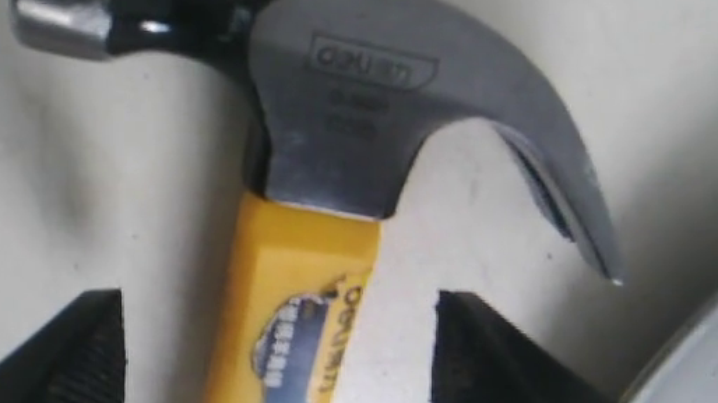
(1) How far across, left or right, is the plate at (x=693, y=377) from the jaws? Report lengths in cm. Answer in JSON. Positive means right.
Solution: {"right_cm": 9.1}
(2) In image space from the wrist cam, does the gripper go up or down toward the plate at (x=693, y=377)? Answer in JSON.
Solution: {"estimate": "down"}
